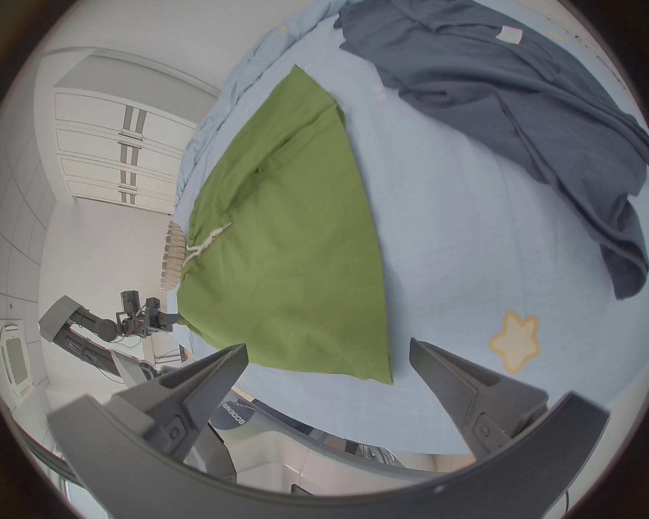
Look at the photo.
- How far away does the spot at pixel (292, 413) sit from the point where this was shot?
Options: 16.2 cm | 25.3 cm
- 16.2 cm
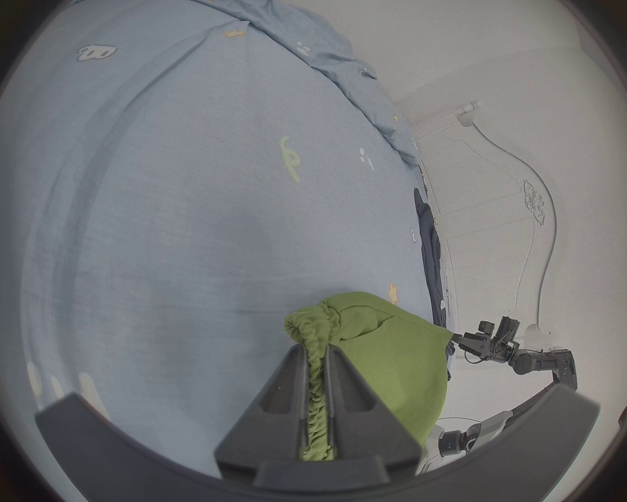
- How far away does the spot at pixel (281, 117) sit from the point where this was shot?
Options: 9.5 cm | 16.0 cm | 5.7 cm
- 16.0 cm
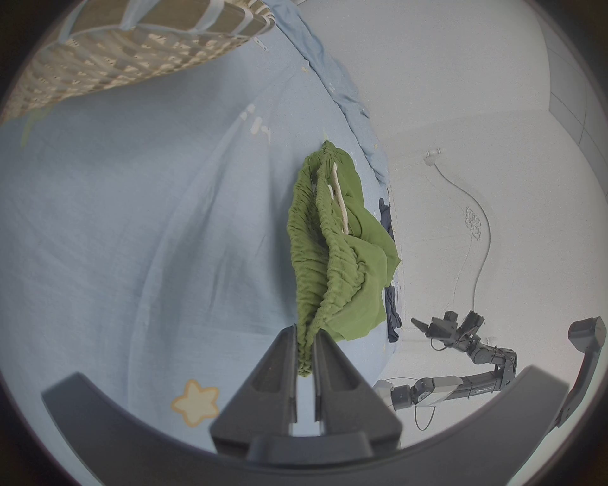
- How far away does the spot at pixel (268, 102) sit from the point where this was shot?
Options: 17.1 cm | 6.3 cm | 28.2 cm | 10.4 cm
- 17.1 cm
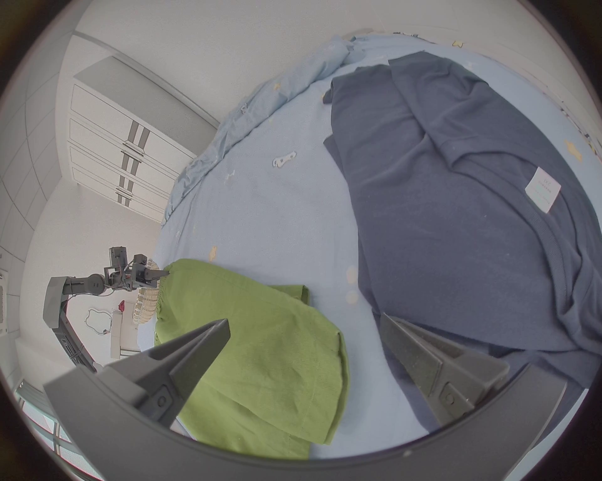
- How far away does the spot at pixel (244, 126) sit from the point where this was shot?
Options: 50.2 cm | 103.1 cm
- 50.2 cm
